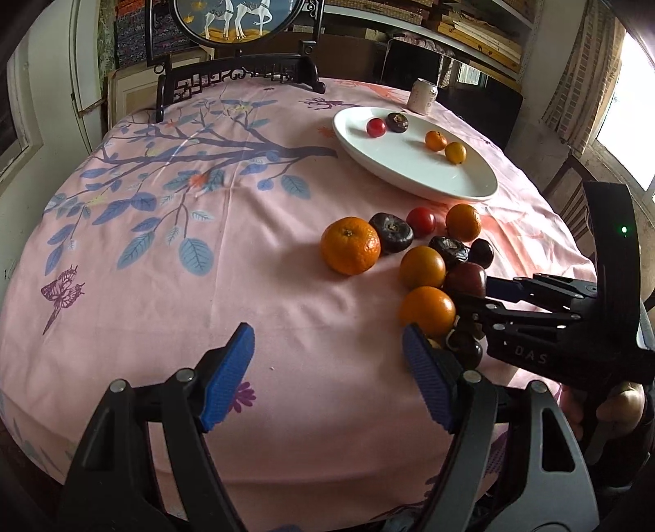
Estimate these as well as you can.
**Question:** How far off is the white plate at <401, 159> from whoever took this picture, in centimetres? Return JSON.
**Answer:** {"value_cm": 32.0}

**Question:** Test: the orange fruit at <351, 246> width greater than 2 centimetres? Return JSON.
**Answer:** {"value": true}

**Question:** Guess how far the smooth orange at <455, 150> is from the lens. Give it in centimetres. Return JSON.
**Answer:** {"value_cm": 33.1}

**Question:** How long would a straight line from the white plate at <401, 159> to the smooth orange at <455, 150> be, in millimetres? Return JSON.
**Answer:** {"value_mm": 104}

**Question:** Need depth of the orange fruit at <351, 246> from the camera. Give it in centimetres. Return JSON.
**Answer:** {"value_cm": 17.6}

